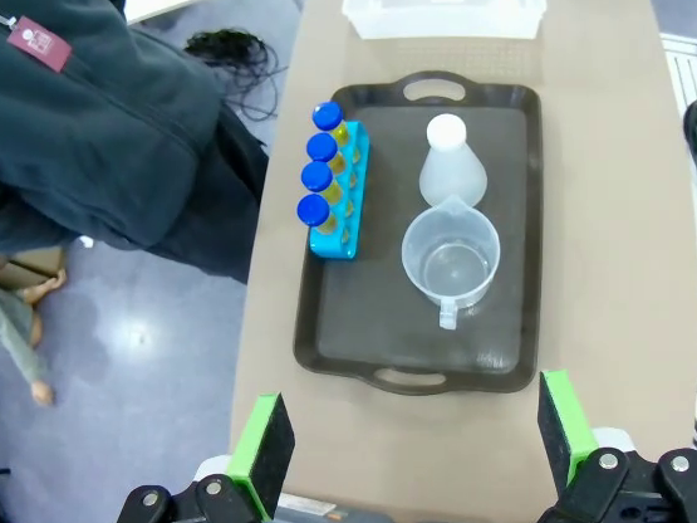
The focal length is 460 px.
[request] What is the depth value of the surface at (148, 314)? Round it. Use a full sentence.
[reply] The surface at (148, 314) appears at a camera distance of 1.74 meters.
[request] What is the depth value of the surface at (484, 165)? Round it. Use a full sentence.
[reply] The surface at (484, 165) appears at a camera distance of 0.56 meters.
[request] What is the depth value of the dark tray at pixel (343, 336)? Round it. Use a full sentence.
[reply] The dark tray at pixel (343, 336) appears at a camera distance of 0.56 meters.
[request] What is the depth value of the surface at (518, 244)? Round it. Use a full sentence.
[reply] The surface at (518, 244) appears at a camera distance of 0.53 meters.
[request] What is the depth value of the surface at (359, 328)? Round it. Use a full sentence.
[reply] The surface at (359, 328) appears at a camera distance of 0.56 meters.
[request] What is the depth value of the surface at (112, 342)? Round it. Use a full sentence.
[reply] The surface at (112, 342) appears at a camera distance of 1.77 meters.
